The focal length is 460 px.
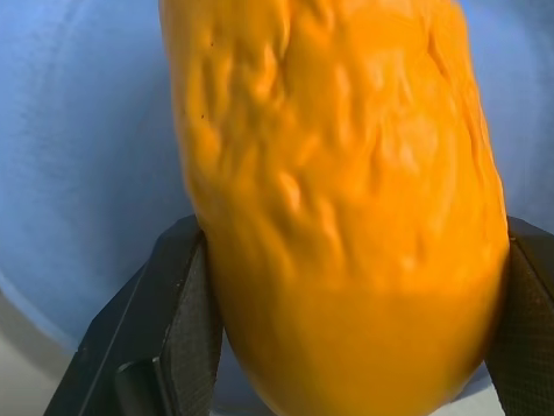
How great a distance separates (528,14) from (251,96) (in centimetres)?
14.3

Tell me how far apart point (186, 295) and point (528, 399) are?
57 mm

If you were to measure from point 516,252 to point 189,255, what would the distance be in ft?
0.175

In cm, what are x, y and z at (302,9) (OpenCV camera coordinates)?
(0.4, -2.8, 6.3)

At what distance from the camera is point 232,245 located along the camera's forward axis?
7.0 centimetres

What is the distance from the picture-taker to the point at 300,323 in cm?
6.8

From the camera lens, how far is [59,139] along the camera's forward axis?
0.148 metres

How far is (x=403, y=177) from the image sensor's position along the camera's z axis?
0.205ft

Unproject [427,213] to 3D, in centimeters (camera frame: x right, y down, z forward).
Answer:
(2.1, 0.1, 6.3)

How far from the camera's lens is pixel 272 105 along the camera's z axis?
65 millimetres

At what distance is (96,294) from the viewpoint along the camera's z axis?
12.8 centimetres

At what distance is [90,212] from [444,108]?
0.112 m

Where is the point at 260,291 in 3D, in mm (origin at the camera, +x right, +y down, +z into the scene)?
(-2, 12, 69)

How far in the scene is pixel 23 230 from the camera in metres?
0.131

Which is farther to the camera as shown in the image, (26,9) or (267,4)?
(26,9)

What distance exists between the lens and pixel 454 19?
2.81 inches

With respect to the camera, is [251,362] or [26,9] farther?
[26,9]

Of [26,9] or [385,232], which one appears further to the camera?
[26,9]

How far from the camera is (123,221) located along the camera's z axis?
141 mm
